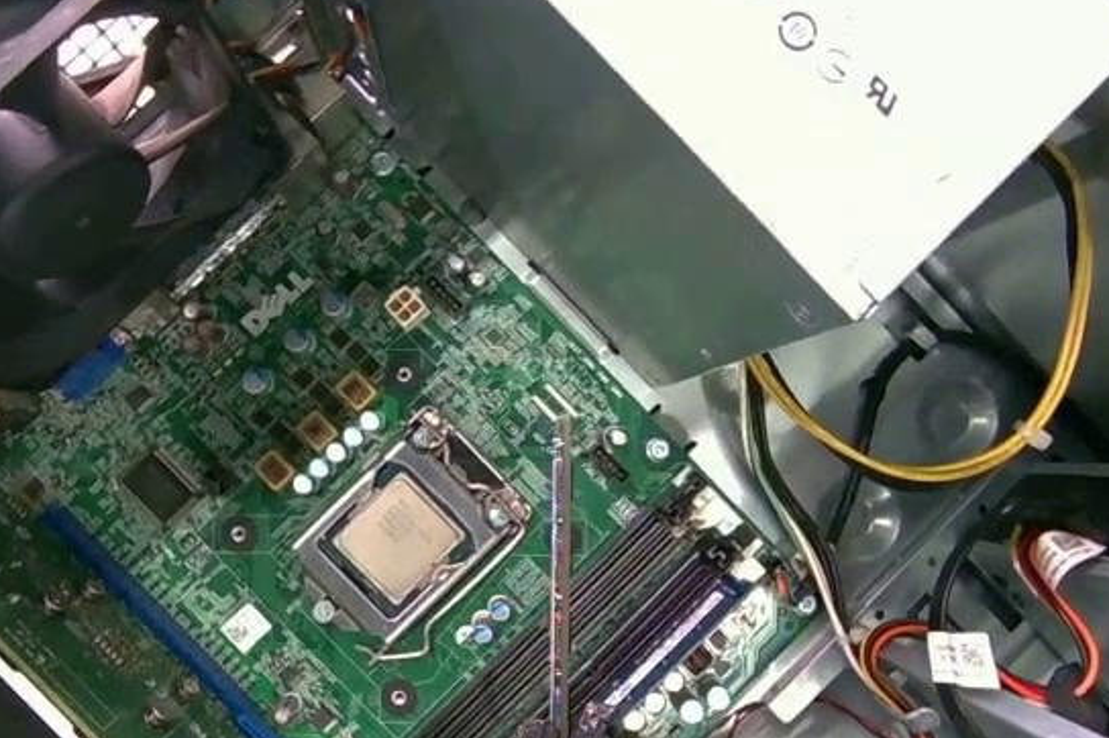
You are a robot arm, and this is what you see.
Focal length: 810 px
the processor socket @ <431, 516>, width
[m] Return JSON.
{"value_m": 0.067}
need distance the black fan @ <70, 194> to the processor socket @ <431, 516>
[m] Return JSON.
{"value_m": 0.140}
